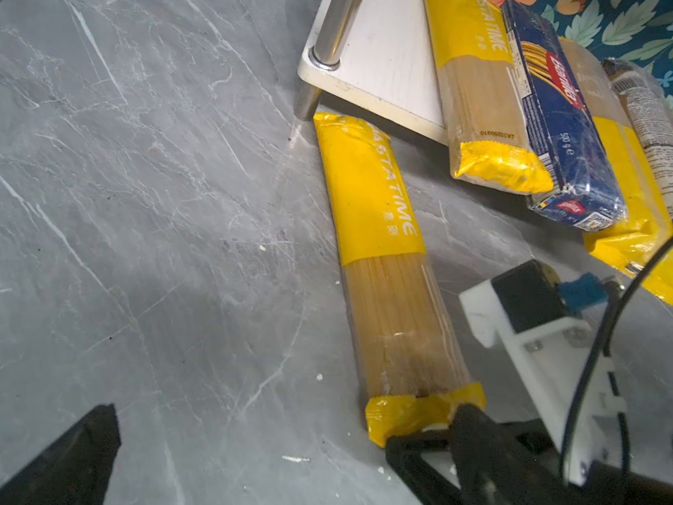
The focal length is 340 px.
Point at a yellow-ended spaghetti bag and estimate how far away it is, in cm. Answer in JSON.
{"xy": [494, 159], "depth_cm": 26.7}
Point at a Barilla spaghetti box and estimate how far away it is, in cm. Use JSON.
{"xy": [586, 202], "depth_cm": 28.0}
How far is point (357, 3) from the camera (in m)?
0.267
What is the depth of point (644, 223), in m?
0.279
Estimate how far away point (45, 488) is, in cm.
6.6
